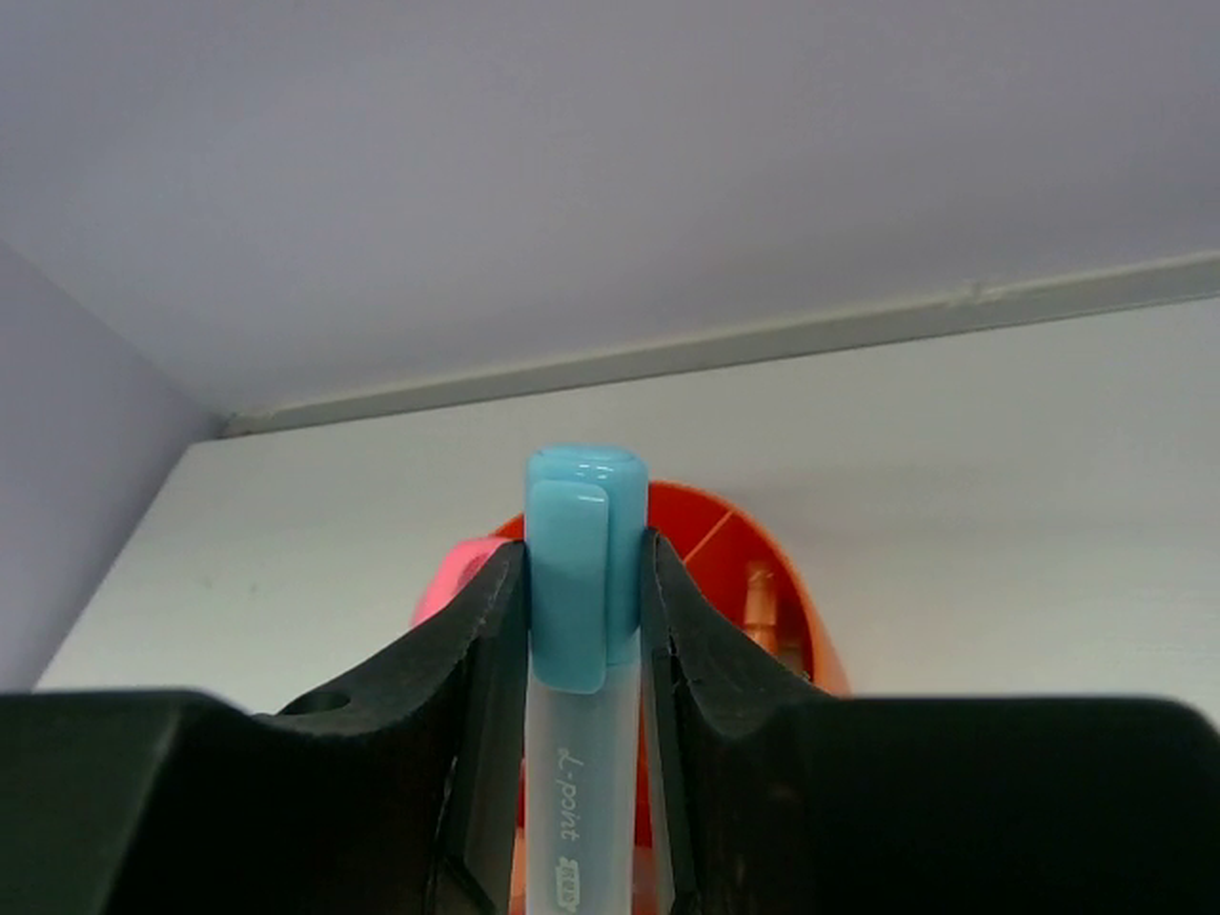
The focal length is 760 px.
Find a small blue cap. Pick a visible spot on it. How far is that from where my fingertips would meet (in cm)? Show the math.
Where the fingertips would meet: pixel (587, 560), depth ≈ 14.9 cm
Small blue cap: pixel (586, 494), depth ≈ 13.4 cm
Forward = object depth − fingertip depth = 13.4 − 14.9 = -1.5 cm
Right of the fingertips ≈ 0.0 cm
Down from the fingertips ≈ -1.4 cm
Straight-line distance = √(forward² + right² + down²) = √((-1.5)² + 0.0² + (-1.4)²) = 2.1 cm
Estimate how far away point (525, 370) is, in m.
0.512
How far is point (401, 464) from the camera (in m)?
0.494
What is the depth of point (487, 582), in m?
0.119
